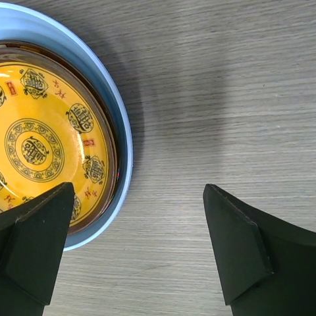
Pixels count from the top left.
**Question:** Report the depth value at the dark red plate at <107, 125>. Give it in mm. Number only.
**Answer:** 173

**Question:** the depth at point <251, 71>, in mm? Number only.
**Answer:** 172

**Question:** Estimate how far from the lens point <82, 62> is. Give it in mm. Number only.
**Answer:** 172

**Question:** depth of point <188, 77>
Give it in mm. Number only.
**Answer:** 179

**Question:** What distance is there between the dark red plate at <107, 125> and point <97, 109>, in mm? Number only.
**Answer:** 13

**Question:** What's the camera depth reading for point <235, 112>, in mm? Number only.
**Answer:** 182

